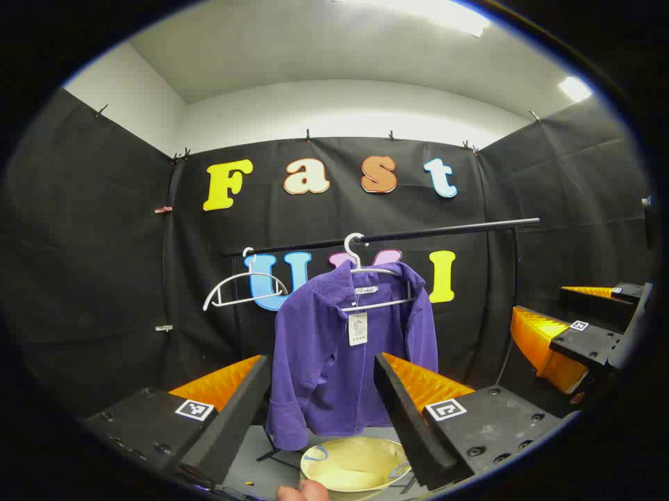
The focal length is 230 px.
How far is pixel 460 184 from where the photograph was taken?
3.745 ft

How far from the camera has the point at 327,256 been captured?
106.3cm

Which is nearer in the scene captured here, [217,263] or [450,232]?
[450,232]

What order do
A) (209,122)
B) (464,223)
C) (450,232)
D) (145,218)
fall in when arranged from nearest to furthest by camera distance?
(450,232) → (145,218) → (464,223) → (209,122)

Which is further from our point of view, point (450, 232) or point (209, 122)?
point (209, 122)

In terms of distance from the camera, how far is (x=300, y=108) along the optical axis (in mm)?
1406

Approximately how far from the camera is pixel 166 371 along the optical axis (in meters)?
0.79

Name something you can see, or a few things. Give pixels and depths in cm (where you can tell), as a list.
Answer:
- purple jacket (350, 348): 51.6 cm
- pale hamper (357, 467)
- black rail (392, 236): 49.5 cm
- white hanger (386, 271)
- empty hanger (242, 289)

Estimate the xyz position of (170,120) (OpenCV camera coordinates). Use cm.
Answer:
(-143.0, -134.2, 123.2)

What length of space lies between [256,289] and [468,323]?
120.3 cm

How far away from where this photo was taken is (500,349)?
91.1 centimetres

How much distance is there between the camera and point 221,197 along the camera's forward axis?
1.07m

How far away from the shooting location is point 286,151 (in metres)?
1.13

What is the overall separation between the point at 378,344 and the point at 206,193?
3.870 ft

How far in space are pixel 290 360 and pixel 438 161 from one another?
1.36 m

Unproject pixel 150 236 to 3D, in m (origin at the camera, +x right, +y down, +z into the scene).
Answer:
(-0.983, -0.089, 0.892)

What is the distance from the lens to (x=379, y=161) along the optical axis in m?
1.14

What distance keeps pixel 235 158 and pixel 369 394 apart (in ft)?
4.62
